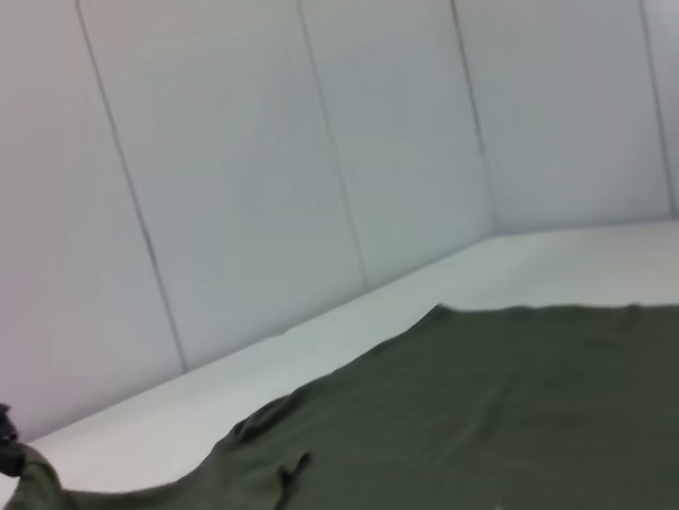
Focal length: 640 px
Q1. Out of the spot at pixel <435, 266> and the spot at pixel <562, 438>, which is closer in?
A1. The spot at pixel <562, 438>.

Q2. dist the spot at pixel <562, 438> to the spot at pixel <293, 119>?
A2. 0.76 m.

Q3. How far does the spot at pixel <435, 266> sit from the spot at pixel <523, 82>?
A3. 0.40 m.

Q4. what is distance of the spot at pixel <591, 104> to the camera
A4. 1.17 m.

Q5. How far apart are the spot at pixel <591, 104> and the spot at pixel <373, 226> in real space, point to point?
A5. 0.45 m.

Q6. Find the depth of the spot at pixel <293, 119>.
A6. 1.10 m.

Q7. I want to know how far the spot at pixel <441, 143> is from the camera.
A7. 1.32 m.

